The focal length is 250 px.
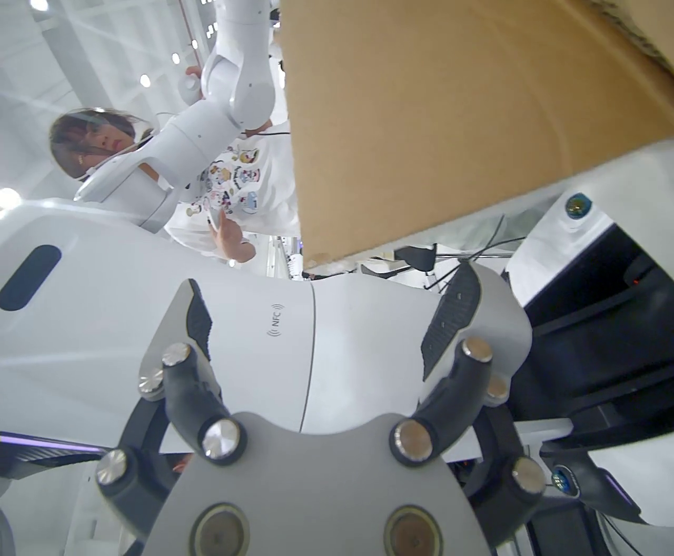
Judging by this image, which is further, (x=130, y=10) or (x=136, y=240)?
(x=130, y=10)

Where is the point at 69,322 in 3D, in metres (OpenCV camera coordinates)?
(-0.215, 0.046, 0.200)

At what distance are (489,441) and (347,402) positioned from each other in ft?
0.61

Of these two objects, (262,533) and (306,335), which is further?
(306,335)

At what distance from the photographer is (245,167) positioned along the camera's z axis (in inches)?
27.09

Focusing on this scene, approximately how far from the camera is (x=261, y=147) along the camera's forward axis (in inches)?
27.02

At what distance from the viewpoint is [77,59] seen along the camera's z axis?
322.5 cm

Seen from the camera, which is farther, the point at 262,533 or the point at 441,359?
the point at 441,359

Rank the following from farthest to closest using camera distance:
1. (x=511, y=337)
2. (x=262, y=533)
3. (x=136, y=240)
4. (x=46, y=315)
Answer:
(x=136, y=240)
(x=46, y=315)
(x=511, y=337)
(x=262, y=533)

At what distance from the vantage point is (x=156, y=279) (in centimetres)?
25.4

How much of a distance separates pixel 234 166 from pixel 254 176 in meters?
0.06

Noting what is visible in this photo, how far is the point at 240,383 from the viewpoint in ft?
0.77

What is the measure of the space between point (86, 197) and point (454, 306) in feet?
1.66

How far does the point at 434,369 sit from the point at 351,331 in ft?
0.63

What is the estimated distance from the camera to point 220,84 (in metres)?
0.40

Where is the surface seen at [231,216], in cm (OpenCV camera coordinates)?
(-27.1, -14.9, 72.6)

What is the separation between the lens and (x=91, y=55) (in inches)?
134.69

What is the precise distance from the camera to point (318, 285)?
31.6 centimetres

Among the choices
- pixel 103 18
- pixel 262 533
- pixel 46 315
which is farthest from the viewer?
pixel 103 18

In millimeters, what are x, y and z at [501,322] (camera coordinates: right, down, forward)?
(53, 17, 73)

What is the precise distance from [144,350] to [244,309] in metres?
0.09

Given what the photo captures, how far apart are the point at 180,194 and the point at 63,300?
314 millimetres

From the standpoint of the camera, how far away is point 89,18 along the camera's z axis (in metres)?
3.21
